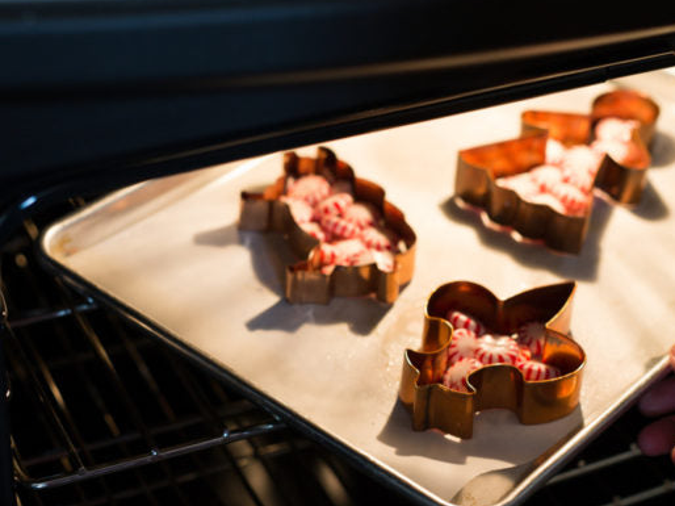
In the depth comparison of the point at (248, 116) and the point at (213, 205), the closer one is the point at (248, 116).
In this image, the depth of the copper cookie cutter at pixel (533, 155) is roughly eight hundred forty-five millimetres.
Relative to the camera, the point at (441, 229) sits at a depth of eight hundred twenty-one millimetres.
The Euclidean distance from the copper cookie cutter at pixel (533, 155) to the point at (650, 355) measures one hundred thirty-three millimetres.
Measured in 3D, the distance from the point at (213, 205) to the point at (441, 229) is one hundred seven millimetres.
